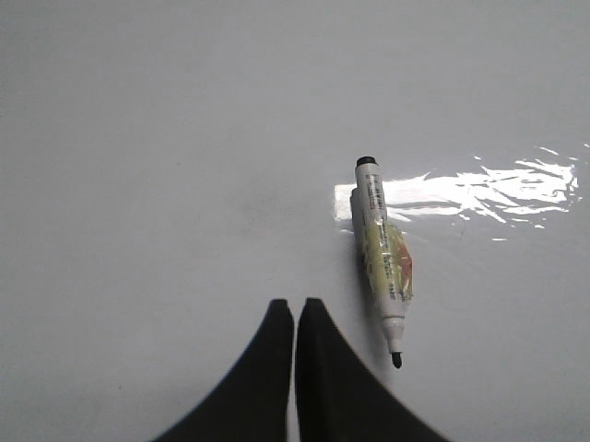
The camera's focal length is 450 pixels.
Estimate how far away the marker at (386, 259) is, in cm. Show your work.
True size ≈ 2.9 cm
Endpoints: (364, 267), (408, 253)
Size in the image = √((408 − 364)² + (267 − 253)²) = 46 px
Distance from the camera = focal length × true size / size in the image = 450 × 2.9 / 46 = 28.4 cm
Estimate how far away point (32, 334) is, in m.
0.275
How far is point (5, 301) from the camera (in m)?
0.284
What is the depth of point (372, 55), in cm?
35.9
